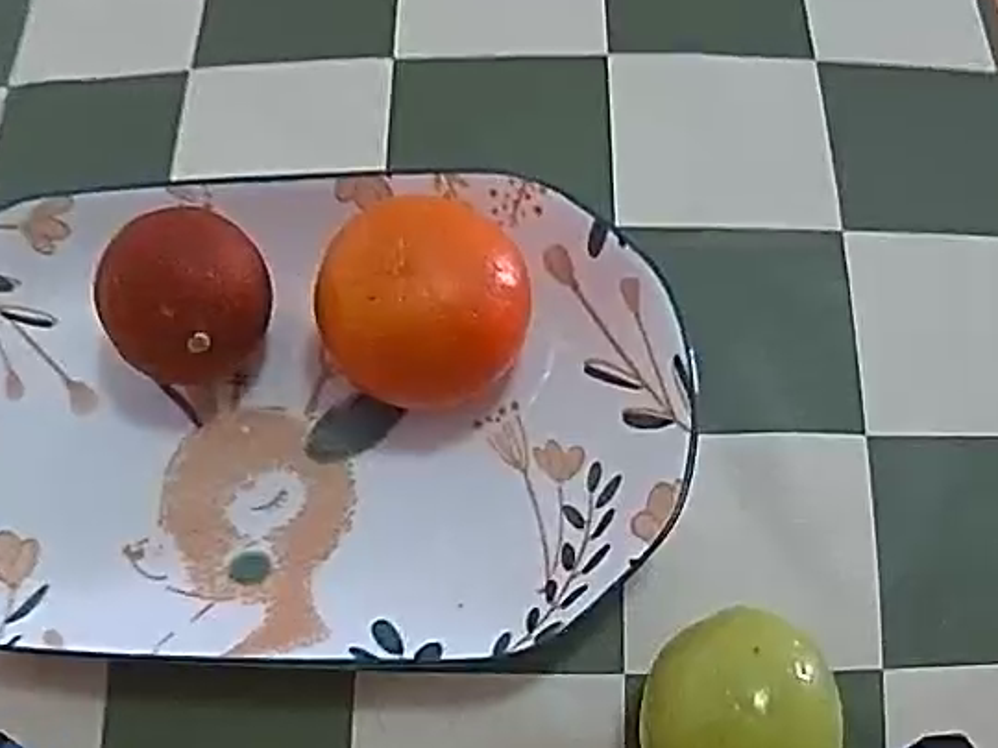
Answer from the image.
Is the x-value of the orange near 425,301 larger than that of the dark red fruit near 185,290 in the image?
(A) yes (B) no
A
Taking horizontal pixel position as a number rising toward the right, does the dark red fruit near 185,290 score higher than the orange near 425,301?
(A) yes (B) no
B
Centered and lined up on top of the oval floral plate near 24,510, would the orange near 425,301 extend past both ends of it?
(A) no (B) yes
A
